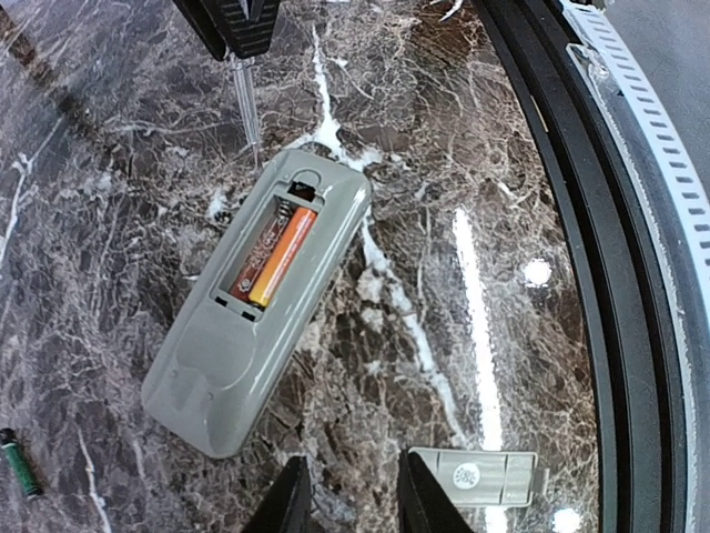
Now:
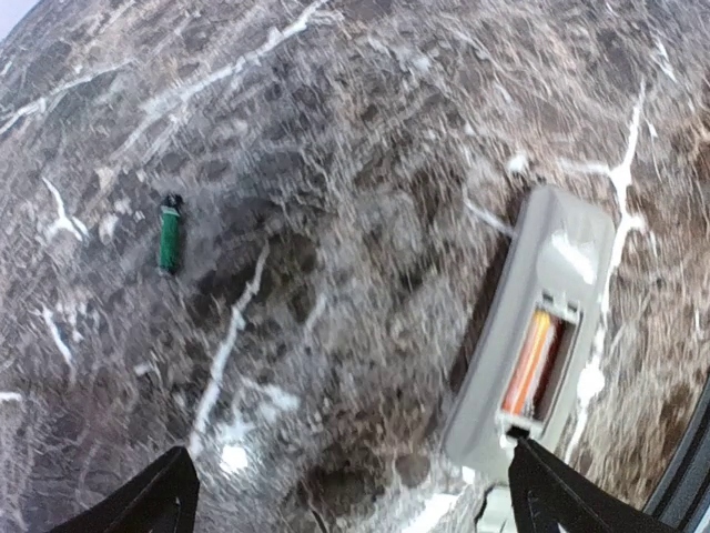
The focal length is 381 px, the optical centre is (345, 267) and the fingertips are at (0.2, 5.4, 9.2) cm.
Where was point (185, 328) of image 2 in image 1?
[75, 529]
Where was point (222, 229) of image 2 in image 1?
[46, 435]
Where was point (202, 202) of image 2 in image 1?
[23, 422]
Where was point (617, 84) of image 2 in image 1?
[285, 52]
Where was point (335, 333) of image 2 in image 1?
[161, 465]
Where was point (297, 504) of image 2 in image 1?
out of view
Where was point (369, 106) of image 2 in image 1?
[81, 253]
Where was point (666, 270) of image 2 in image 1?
[433, 174]
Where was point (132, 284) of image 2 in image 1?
[27, 518]
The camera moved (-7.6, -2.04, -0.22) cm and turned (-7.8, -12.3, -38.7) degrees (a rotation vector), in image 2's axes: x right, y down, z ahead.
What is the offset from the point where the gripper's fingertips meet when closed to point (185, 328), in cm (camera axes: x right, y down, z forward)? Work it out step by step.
Same point in image 1: (75, 529)
Lens distortion: too large to triangulate
Depth ≈ 17.0 cm
Right of the camera ≈ -7.6 cm
Down from the camera ≈ 2.9 cm
Offset = (right, down, depth) - fingertips = (-7.6, 2.9, 17.0) - (0.2, 5.4, 9.2) = (-7.8, -2.5, 7.8) cm
Would the fingertips close on that exact spot? no
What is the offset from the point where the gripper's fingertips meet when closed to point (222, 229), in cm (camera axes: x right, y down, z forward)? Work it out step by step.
Same point in image 1: (46, 435)
Lens distortion: too large to triangulate
Depth ≈ 18.0 cm
Right of the camera ≈ -6.1 cm
Down from the camera ≈ -1.9 cm
Offset = (right, down, depth) - fingertips = (-6.1, -1.9, 18.0) - (0.2, 5.4, 9.2) = (-6.3, -7.3, 8.8) cm
Would the fingertips close on that exact spot? no
